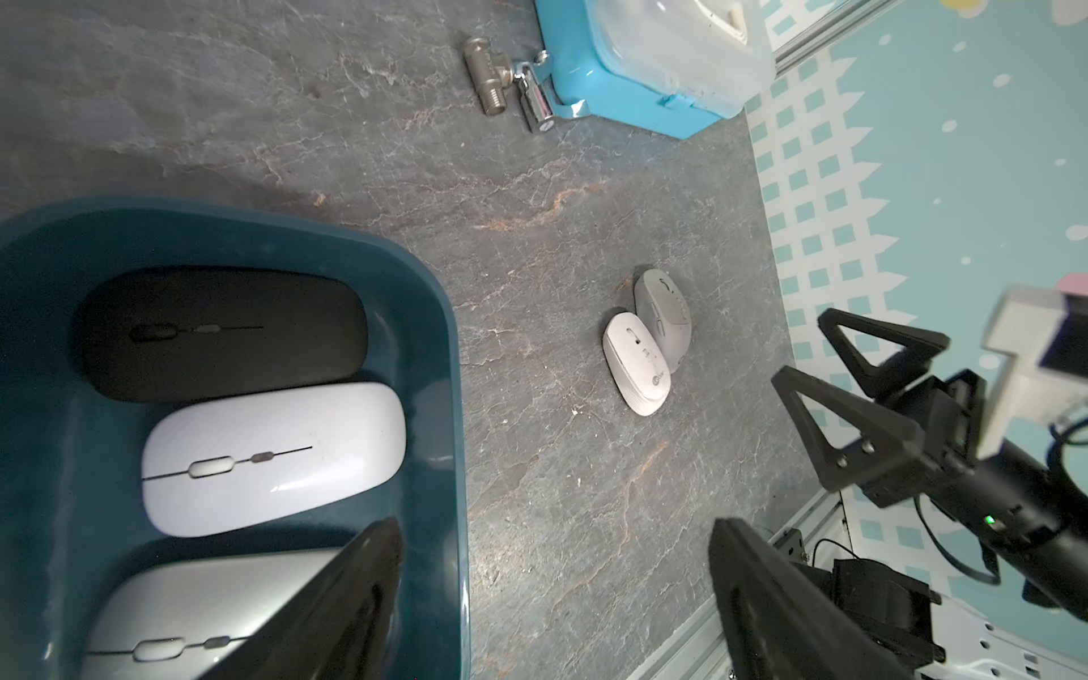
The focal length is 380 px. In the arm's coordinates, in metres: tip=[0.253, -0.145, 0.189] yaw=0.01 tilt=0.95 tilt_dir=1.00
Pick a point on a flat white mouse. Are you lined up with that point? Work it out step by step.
Flat white mouse: at (271, 457)
Spot straight below the gripper: (377, 490)
Gap right in the image ≈ -0.053 m
Gap up in the image ≈ 0.018 m
Image right, in the arm's axes = (cos(yaw), sin(yaw)) = (cos(0.01), sin(0.01)) = (1.000, 0.010)
Image up, in the arm's axes = (-sin(yaw), cos(yaw)) = (-0.010, 1.000)
Move = gap right · image right + gap up · image up = -0.053 · (1.000, 0.010) + 0.018 · (-0.010, 1.000) = (-0.053, 0.017) m
Target = tip + move = (0.253, -0.145) + (-0.053, 0.017) = (0.200, -0.128) m
Distance to move = √((-0.053)² + 0.017²) = 0.056 m
Lined up (within 0.02 m)? 0.056 ≥ 0.02, so no
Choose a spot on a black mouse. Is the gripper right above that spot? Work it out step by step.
Black mouse: at (217, 332)
Spot straight below the gripper: (377, 490)
Gap right in the image ≈ -0.083 m
Gap up in the image ≈ 0.070 m
Image right, in the arm's axes = (cos(yaw), sin(yaw)) = (cos(0.01), sin(0.01)) = (1.000, 0.010)
Image up, in the arm's axes = (-sin(yaw), cos(yaw)) = (-0.010, 1.000)
Move = gap right · image right + gap up · image up = -0.083 · (1.000, 0.010) + 0.070 · (-0.010, 1.000) = (-0.084, 0.069) m
Target = tip + move = (0.253, -0.145) + (-0.084, 0.069) = (0.169, -0.076) m
Distance to move = √((-0.084)² + 0.069²) = 0.109 m
Lined up (within 0.02 m)? 0.109 ≥ 0.02, so no
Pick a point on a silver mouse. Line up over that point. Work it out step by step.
Silver mouse: at (194, 617)
Spot straight below the gripper: (377, 490)
Gap right in the image ≈ -0.069 m
Gap up in the image ≈ -0.043 m
Image right, in the arm's axes = (cos(yaw), sin(yaw)) = (cos(0.01), sin(0.01)) = (1.000, 0.010)
Image up, in the arm's axes = (-sin(yaw), cos(yaw)) = (-0.010, 1.000)
Move = gap right · image right + gap up · image up = -0.069 · (1.000, 0.010) + (-0.043) · (-0.010, 1.000) = (-0.069, -0.044) m
Target = tip + move = (0.253, -0.145) + (-0.069, -0.044) = (0.184, -0.189) m
Distance to move = √((-0.069)² + (-0.044)²) = 0.082 m
Lined up before moving (within 0.02 m)? 0.082 ≥ 0.02, so no
